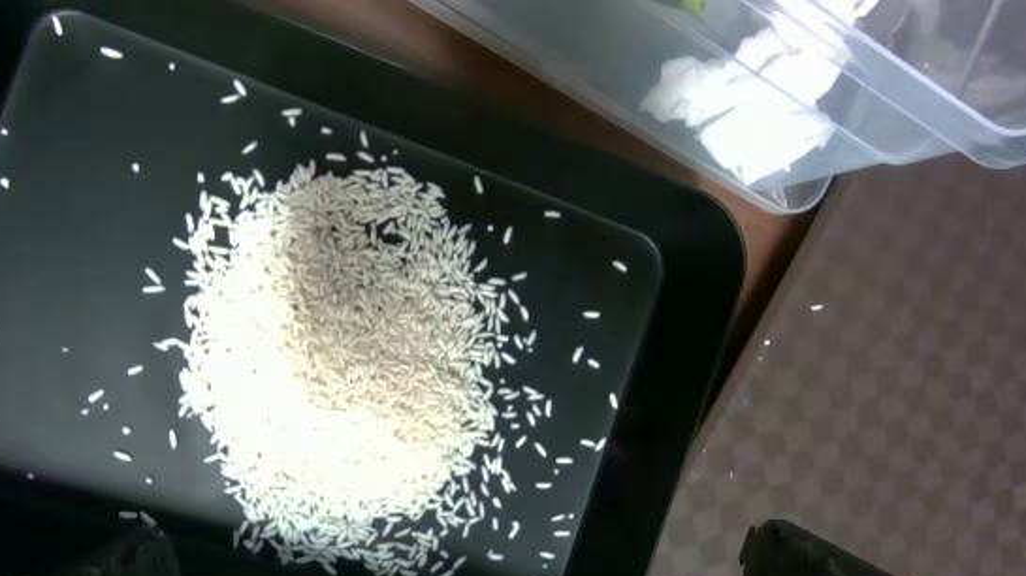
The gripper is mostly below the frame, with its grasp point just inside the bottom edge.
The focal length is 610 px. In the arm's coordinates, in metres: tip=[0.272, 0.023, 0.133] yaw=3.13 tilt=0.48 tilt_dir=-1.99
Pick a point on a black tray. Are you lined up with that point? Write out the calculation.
Black tray: at (2, 533)
Spot straight below the gripper: (379, 422)
Gap right in the picture ≈ -0.126 m
Gap up in the picture ≈ -0.033 m
Picture right, in the arm's axes = (cos(yaw), sin(yaw)) = (cos(3.13), sin(3.13)) = (-1.000, 0.012)
Picture up, in the arm's axes = (-sin(yaw), cos(yaw)) = (-0.012, -1.000)
Move = gap right × picture right + gap up × picture up = -0.126 × (-1.000, 0.012) + (-0.033) × (-0.012, -1.000) = (0.126, 0.031) m
Target = tip + move = (0.272, 0.023) + (0.126, 0.031) = (0.398, 0.054) m
Distance to move = √(0.126² + 0.031²) = 0.130 m
Lined up (within 0.02 m)? 0.130 ≥ 0.02, so no
